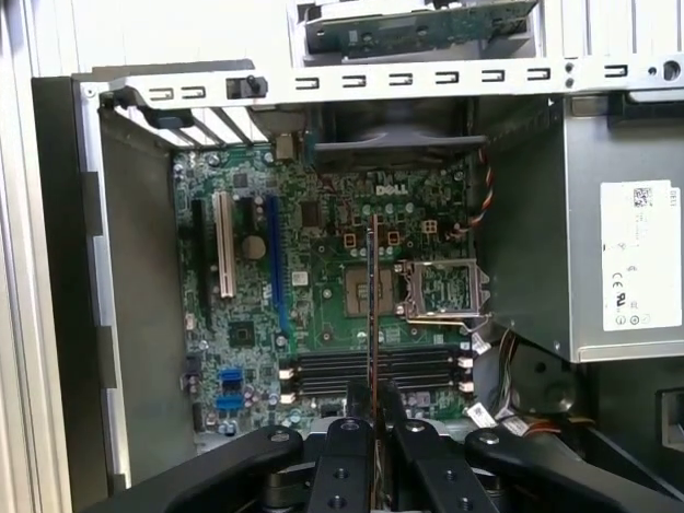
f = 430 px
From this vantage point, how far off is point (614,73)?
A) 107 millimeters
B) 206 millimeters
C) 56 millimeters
B) 206 millimeters
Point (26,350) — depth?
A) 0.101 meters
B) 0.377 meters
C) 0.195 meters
B) 0.377 meters
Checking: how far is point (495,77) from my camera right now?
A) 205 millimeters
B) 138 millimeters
A) 205 millimeters
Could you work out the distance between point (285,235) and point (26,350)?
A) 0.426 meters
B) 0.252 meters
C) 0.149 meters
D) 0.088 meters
B) 0.252 meters
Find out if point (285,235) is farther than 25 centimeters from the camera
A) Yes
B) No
A) Yes
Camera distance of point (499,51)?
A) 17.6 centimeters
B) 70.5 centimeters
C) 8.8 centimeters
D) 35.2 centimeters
D) 35.2 centimeters
